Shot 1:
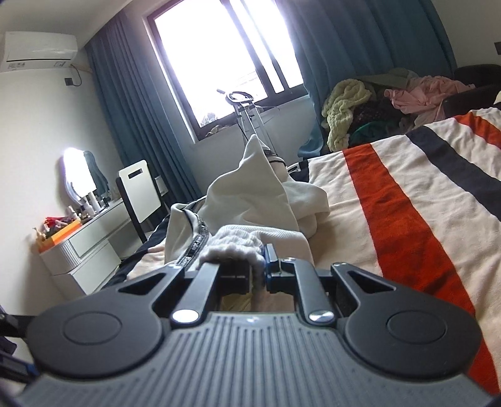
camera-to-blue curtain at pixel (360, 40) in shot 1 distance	1.35 meters
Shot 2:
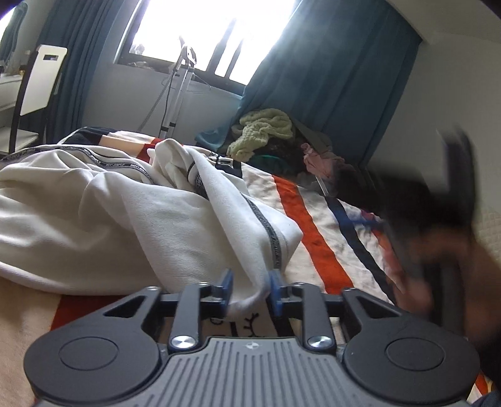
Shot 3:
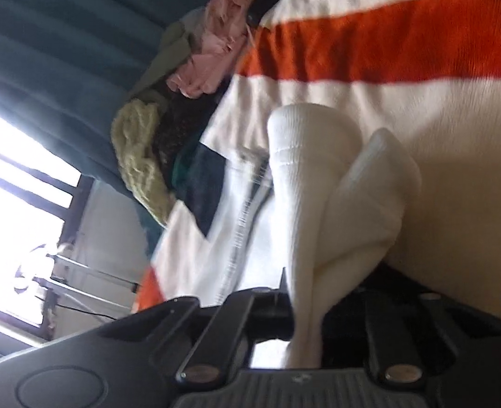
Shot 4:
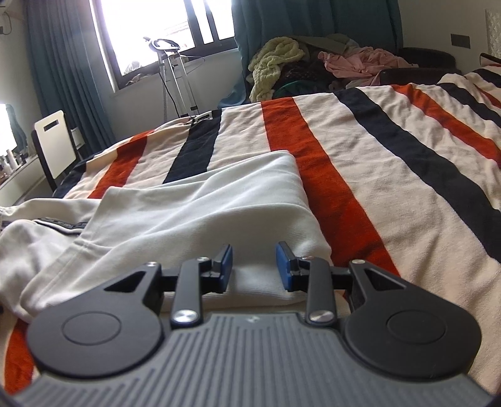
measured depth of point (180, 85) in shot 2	1.43 meters
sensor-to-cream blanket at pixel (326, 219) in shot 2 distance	0.71 meters
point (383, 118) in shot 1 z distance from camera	1.17 meters
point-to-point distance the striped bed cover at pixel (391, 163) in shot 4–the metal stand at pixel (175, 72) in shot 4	1.66 meters
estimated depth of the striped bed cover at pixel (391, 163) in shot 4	0.31 meters
